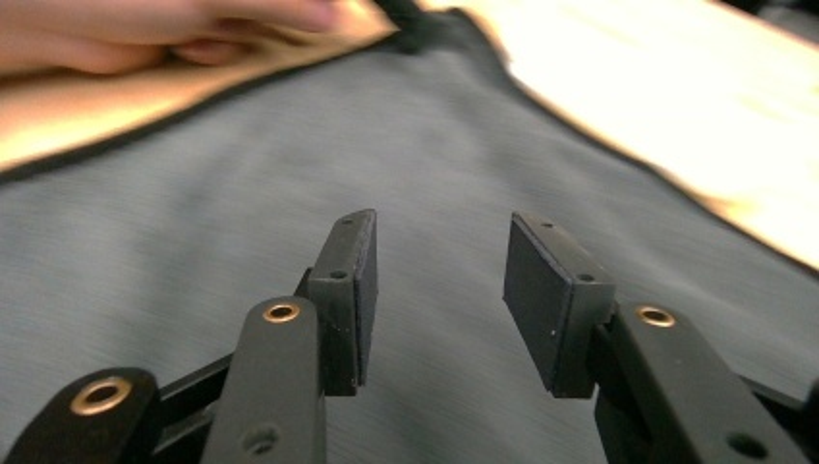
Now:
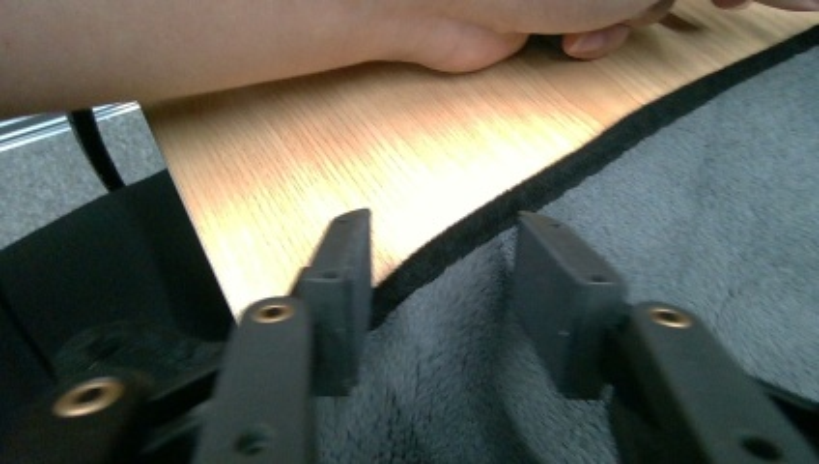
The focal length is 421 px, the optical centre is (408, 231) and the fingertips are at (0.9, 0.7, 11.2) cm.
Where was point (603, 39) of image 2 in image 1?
[211, 47]
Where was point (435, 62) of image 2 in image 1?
[75, 66]
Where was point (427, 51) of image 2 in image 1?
[60, 59]
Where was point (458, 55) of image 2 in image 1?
[81, 60]
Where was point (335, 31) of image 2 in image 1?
out of view
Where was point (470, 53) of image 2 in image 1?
[90, 59]
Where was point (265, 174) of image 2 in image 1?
out of view
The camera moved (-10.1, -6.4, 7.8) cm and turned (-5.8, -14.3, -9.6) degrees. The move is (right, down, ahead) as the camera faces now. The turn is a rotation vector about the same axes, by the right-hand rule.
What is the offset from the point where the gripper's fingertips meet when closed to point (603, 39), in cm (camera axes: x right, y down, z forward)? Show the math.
Same point in image 1: (211, 47)
Lens distortion: small
Without the rotation = (211, 47) rotated by (5.8, 14.3, 9.6) degrees = (356, -12)
Parallax in x = 356 - 603 = -247 px
Pixels from centre = 356 - 408 = -52 px
Depth = (focal length * move right - pixels from centre * move ahead) / parallax = (421 * (-10.1) - (-52) * 7.8) / (-247) = (-4252.1 - (-405.6)) / (-247) = -3846.5 / (-247) = 15.6 cm
Right of the camera = (x - centre x) * depth / focal length = (603 - 408) * 15.6 / 421 = 7.2 cm
Down from the camera = (y - centre y) * depth / focal length = (39 - 231) * 15.6 / 421 = -7.1 cm
From the fingertips = (right, down, depth) - fingertips = (7.2, -7.1, 15.6) - (0.9, 0.7, 11.2) = (6.3, -7.8, 4.4) cm
Would closing now pinch that exact spot? no
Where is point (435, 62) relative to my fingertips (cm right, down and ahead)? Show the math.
Same point in image 1: (75, 66)
Lens distortion: small
Without the rotation = (75, 66) rotated by (5.8, 14.3, 9.6) degrees = (239, 1)
Parallax in x = 239 - 435 = -196 px
Pixels from centre = 239 - 408 = -169 px
Depth = (focal length * move right - pixels from centre * move ahead) / parallax = (421 * (-10.1) - (-169) * 7.8) / (-196) = (-4252.1 - (-1318.2)) / (-196) = -2933.9 / (-196) = 15.0 cm
Right of the camera = (x - centre x) * depth / focal length = (435 - 408) * 15.0 / 421 = 1.0 cm
Down from the camera = (y - centre y) * depth / focal length = (62 - 231) * 15.0 / 421 = -6.0 cm
From the fingertips = (right, down, depth) - fingertips = (1.0, -6.0, 15.0) - (0.9, 0.7, 11.2) = (0.1, -6.7, 3.8) cm
Would closing now pinch that exact spot? no
